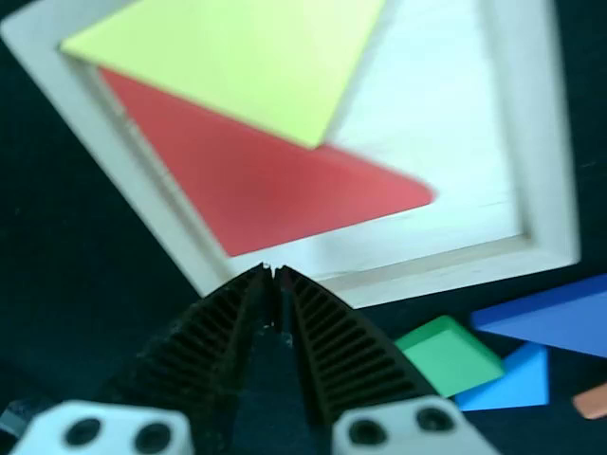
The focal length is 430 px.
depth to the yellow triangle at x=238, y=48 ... 4 inches
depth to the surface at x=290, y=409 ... 8 inches
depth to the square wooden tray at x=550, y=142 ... 5 inches
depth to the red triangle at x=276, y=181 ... 5 inches
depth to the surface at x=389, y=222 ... 5 inches
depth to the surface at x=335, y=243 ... 6 inches
